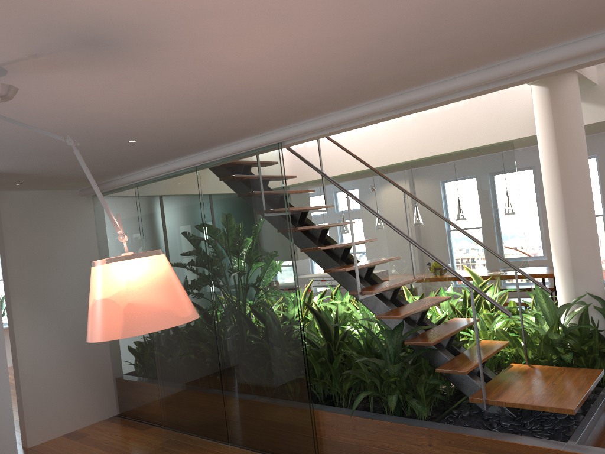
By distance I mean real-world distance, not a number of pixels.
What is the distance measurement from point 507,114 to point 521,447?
10.4 ft

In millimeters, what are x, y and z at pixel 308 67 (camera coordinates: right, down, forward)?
(24, -693, 2282)

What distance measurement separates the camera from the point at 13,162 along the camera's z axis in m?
3.55

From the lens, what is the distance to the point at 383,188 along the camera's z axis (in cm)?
601

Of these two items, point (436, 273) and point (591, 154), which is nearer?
point (436, 273)

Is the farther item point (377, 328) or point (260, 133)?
point (377, 328)

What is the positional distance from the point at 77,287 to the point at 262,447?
2.54m

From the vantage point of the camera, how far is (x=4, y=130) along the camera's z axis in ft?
8.88

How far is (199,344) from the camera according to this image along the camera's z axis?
439 centimetres

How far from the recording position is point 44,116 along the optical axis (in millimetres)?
2536

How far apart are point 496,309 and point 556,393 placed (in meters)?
1.80

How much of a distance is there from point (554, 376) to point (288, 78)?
8.29 ft

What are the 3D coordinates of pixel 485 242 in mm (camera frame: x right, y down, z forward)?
(1844, 152, 5283)

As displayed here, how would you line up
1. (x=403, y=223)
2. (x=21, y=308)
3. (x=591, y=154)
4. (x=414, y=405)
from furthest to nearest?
(x=591, y=154), (x=403, y=223), (x=21, y=308), (x=414, y=405)

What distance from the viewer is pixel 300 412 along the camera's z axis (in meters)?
3.71

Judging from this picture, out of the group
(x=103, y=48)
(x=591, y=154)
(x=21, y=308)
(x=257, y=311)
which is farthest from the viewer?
(x=591, y=154)

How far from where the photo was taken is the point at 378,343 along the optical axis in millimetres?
3528

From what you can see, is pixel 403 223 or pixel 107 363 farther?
pixel 403 223

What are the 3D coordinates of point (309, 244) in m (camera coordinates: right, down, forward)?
(0.05, 0.14, 4.20)

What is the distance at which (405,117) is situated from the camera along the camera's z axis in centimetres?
560

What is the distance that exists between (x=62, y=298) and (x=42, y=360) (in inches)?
23.5

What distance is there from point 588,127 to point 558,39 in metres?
2.78

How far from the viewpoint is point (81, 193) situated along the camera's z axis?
17.4ft
